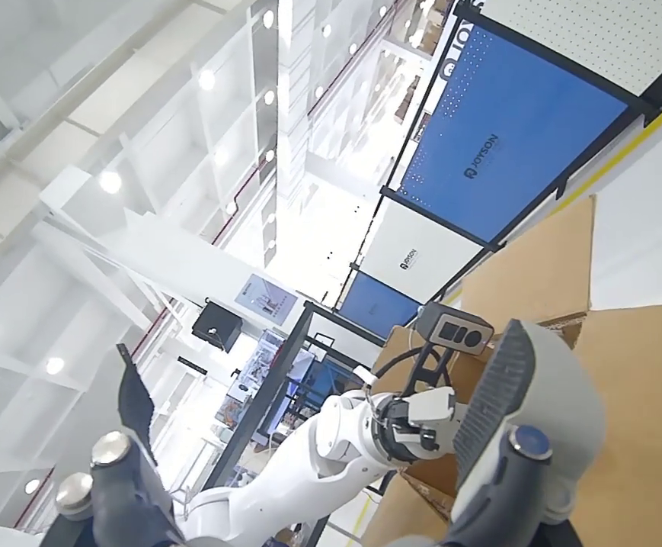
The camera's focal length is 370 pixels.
more distant: the point at column 433, row 204 or the point at column 599, row 145 = the point at column 433, row 204
depth offset the point at column 540, row 75 relative to the point at column 90, row 476 = 196cm
the point at column 373, row 416 depth value = 36cm
camera-to-point at column 575, row 66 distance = 193cm
depth at the point at column 529, row 74 = 205cm
